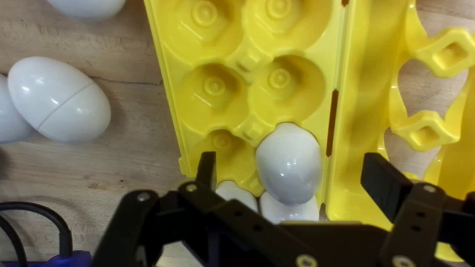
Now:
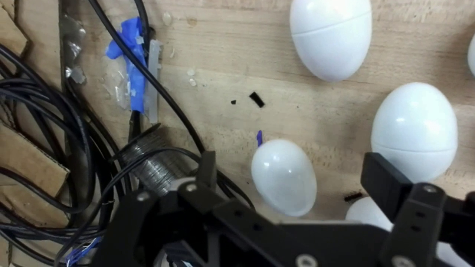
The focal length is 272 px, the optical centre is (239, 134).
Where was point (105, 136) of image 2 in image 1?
out of view
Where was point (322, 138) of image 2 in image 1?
out of view
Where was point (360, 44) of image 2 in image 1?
out of view
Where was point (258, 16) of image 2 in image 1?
out of view
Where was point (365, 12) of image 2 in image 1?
out of view
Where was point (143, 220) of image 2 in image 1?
on the gripper
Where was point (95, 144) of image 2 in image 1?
out of view
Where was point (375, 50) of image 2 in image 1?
out of view
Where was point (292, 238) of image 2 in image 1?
on the gripper
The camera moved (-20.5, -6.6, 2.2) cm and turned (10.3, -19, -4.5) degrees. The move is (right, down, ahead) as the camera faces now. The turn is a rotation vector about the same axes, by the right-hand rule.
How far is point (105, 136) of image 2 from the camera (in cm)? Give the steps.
Same point in image 1: out of view, so can't triangulate
Depth by eye ≈ 26.9 cm
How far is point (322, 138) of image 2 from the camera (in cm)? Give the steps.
Same point in image 1: out of view, so can't triangulate
Depth by eye ≈ 21.2 cm
